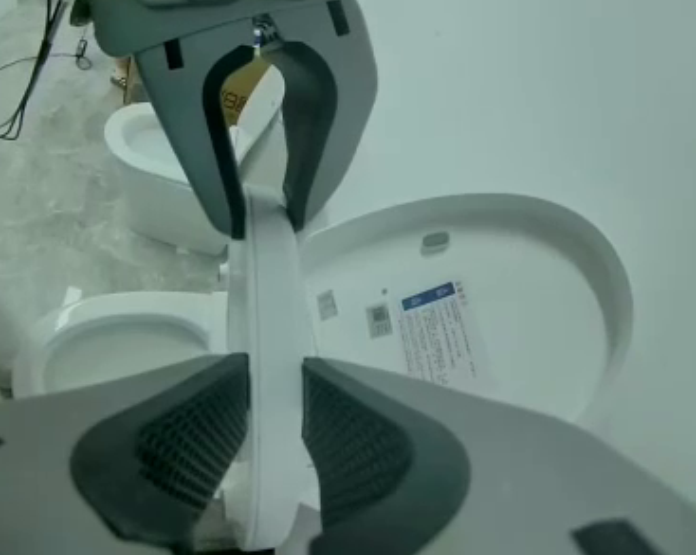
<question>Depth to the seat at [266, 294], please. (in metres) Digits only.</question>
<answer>0.120</answer>
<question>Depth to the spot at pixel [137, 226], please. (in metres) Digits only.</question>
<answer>0.837</answer>
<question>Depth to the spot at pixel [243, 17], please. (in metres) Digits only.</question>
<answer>0.069</answer>
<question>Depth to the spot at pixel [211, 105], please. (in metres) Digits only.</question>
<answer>0.089</answer>
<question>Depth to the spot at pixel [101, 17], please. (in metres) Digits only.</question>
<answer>0.047</answer>
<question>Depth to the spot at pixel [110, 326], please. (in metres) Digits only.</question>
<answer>0.483</answer>
